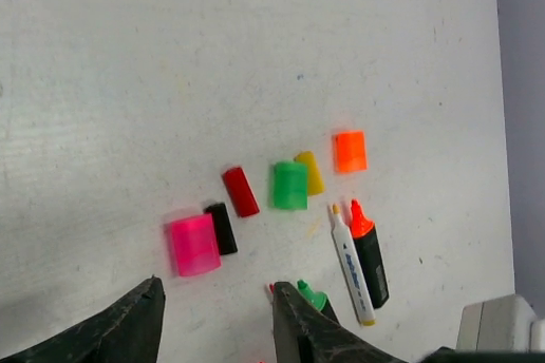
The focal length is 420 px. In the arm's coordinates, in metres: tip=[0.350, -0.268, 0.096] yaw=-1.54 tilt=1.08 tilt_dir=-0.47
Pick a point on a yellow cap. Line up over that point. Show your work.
Yellow cap: at (316, 184)
Where the gripper would land: (117, 276)
Error right in the picture ≈ 0.143 m
Error up in the picture ≈ 0.059 m
Picture right, in the arm's axes = (cos(yaw), sin(yaw)) = (cos(-1.54), sin(-1.54)) = (0.031, -1.000)
Picture up, in the arm's axes = (-sin(yaw), cos(yaw)) = (1.000, 0.031)
Move = error right · picture right + error up · picture up = 0.143 · (0.031, -1.000) + 0.059 · (1.000, 0.031) = (0.063, -0.141) m
Target = tip + move = (0.350, -0.268) + (0.063, -0.141) = (0.413, -0.409) m
Distance to move = √(0.063² + (-0.141)²) = 0.154 m
Lined up to begin with (within 0.02 m)? 0.154 ≥ 0.02, so no
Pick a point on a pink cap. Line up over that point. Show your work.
Pink cap: at (193, 236)
Where the gripper would land: (117, 276)
Error right in the picture ≈ 0.038 m
Error up in the picture ≈ 0.020 m
Picture right, in the arm's axes = (cos(yaw), sin(yaw)) = (cos(-1.54), sin(-1.54)) = (0.031, -1.000)
Picture up, in the arm's axes = (-sin(yaw), cos(yaw)) = (1.000, 0.031)
Move = error right · picture right + error up · picture up = 0.038 · (0.031, -1.000) + 0.020 · (1.000, 0.031) = (0.021, -0.037) m
Target = tip + move = (0.350, -0.268) + (0.021, -0.037) = (0.371, -0.305) m
Distance to move = √(0.021² + (-0.037)²) = 0.043 m
Lined up to begin with (within 0.02 m)? 0.043 ≥ 0.02, so no
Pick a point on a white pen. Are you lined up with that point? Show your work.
White pen: at (341, 233)
Where the gripper would land: (117, 276)
Error right in the picture ≈ 0.179 m
Error up in the picture ≈ 0.025 m
Picture right, in the arm's axes = (cos(yaw), sin(yaw)) = (cos(-1.54), sin(-1.54)) = (0.031, -1.000)
Picture up, in the arm's axes = (-sin(yaw), cos(yaw)) = (1.000, 0.031)
Move = error right · picture right + error up · picture up = 0.179 · (0.031, -1.000) + 0.025 · (1.000, 0.031) = (0.031, -0.178) m
Target = tip + move = (0.350, -0.268) + (0.031, -0.178) = (0.381, -0.446) m
Distance to move = √(0.031² + (-0.178)²) = 0.181 m
Lined up (within 0.02 m)? 0.181 ≥ 0.02, so no
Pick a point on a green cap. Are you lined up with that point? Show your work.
Green cap: at (289, 184)
Where the gripper would land: (117, 276)
Error right in the picture ≈ 0.114 m
Error up in the picture ≈ 0.056 m
Picture right, in the arm's axes = (cos(yaw), sin(yaw)) = (cos(-1.54), sin(-1.54)) = (0.031, -1.000)
Picture up, in the arm's axes = (-sin(yaw), cos(yaw)) = (1.000, 0.031)
Move = error right · picture right + error up · picture up = 0.114 · (0.031, -1.000) + 0.056 · (1.000, 0.031) = (0.060, -0.112) m
Target = tip + move = (0.350, -0.268) + (0.060, -0.112) = (0.410, -0.380) m
Distance to move = √(0.060² + (-0.112)²) = 0.127 m
Lined up (within 0.02 m)? 0.127 ≥ 0.02, so no
